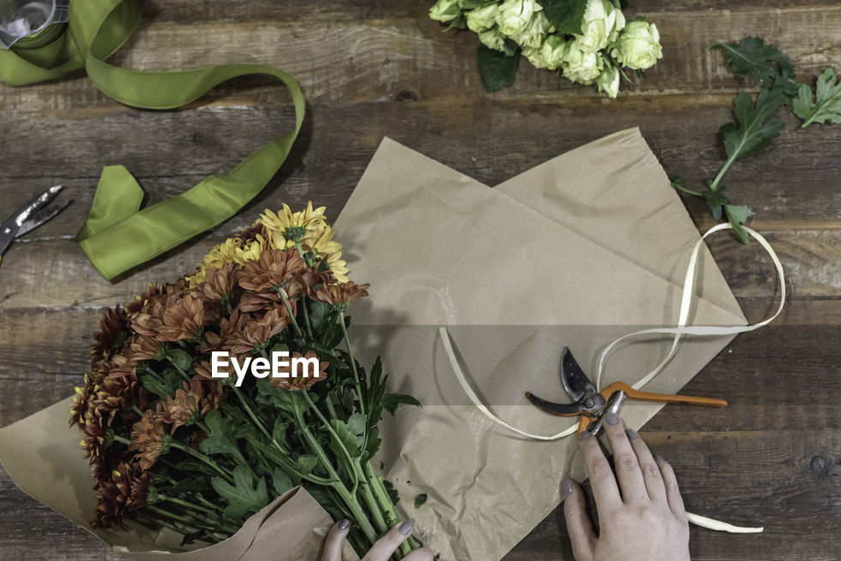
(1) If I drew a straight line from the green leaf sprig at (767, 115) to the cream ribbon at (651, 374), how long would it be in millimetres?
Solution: 259 millimetres
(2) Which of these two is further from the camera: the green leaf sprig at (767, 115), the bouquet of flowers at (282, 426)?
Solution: the green leaf sprig
